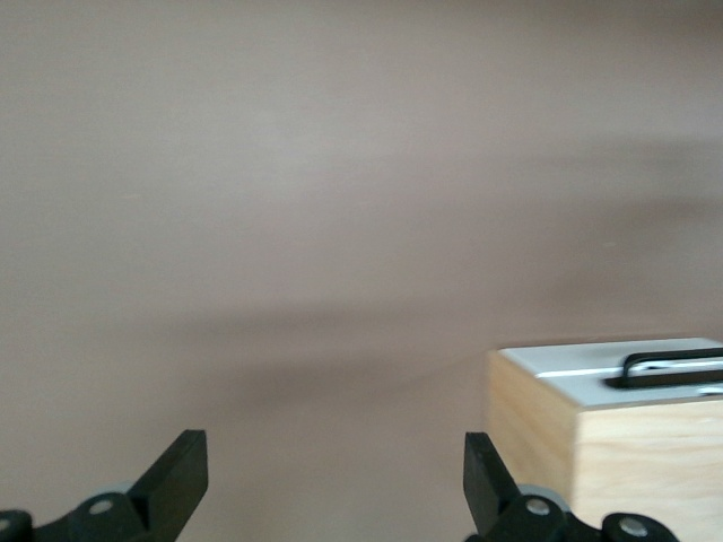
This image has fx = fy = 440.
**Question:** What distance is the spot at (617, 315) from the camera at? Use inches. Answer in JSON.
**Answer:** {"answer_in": 25.2}

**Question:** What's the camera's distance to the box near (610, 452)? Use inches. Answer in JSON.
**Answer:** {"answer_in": 16.1}

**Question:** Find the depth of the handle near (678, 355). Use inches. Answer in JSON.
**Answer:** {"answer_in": 18.8}

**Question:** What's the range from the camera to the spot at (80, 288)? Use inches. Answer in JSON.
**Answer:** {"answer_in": 19.9}

